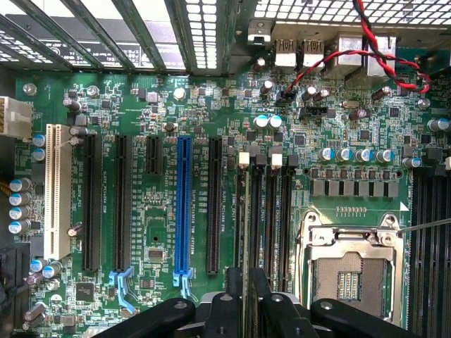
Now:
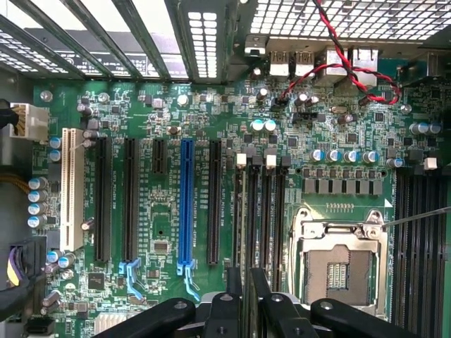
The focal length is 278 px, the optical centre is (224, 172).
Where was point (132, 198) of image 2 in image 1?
[124, 201]
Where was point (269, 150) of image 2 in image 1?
[274, 148]
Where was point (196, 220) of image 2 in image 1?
[195, 224]
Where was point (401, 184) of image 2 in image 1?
[418, 186]
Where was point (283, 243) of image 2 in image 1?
[290, 251]
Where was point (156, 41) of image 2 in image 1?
[150, 30]
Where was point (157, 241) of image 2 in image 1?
[151, 248]
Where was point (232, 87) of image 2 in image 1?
[234, 80]
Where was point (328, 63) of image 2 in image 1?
[340, 51]
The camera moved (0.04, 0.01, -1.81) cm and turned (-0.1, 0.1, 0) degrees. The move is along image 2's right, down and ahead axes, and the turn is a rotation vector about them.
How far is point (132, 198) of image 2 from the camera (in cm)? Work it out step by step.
Same point in image 1: (124, 201)
Lens distortion: small
Without the rotation = (124, 201) rotated by (0.1, -0.1, 0) degrees = (123, 201)
Parallax in x = 123 − 132 = -9 px, too small to triangulate
Depth ≈ 20.0 cm
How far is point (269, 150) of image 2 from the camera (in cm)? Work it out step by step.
Same point in image 1: (274, 148)
Lens distortion: small
Without the rotation = (274, 148) rotated by (0.1, -0.1, 0) degrees = (274, 148)
Parallax in x = 274 − 269 = 5 px, too small to triangulate
Depth ≈ 20.7 cm
